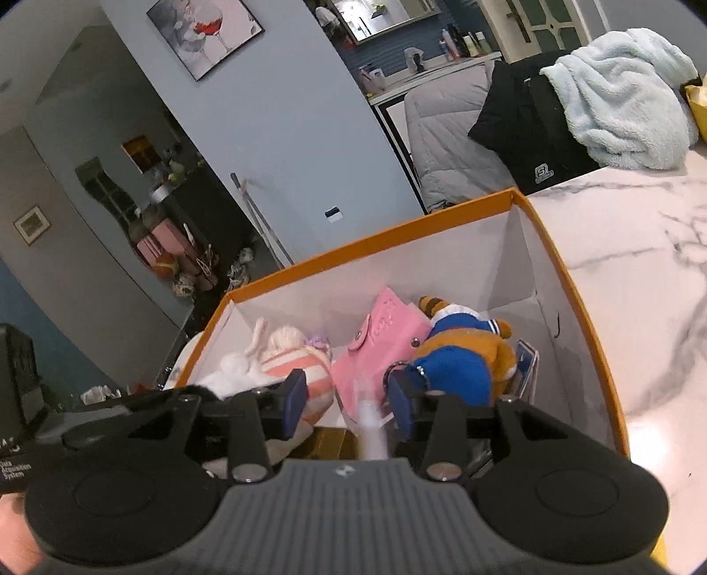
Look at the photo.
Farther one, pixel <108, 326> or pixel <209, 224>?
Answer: pixel <209, 224>
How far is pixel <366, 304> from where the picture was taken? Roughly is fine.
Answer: 0.3 meters
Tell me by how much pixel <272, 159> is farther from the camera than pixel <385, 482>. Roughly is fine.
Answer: 1.6 meters
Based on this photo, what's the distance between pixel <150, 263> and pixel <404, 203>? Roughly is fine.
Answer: 2.1 meters
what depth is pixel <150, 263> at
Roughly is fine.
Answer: 2.5 meters
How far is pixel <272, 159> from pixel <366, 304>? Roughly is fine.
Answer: 1.6 meters
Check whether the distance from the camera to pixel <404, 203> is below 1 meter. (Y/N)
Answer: N
